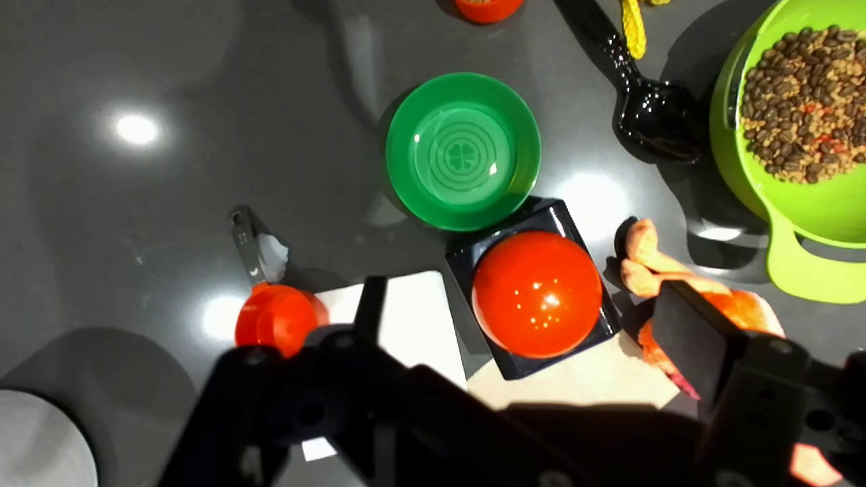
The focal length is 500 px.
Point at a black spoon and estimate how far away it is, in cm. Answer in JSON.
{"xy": [653, 114], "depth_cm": 39.5}
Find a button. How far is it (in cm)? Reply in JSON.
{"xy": [537, 293], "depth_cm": 32.6}
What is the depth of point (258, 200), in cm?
44.0
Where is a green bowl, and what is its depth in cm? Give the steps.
Pixel: (463, 151)
Edges: (462, 72), (462, 231)
Size in pixels = 231 - 72 = 159 px
True size ~ 12.3 cm
Distance = focal length * true size / size in pixels = 500 * 12.3 / 159 = 38.7 cm
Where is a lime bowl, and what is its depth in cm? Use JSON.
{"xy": [806, 203], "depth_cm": 40.1}
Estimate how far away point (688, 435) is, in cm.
8.9
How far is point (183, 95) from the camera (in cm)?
43.2
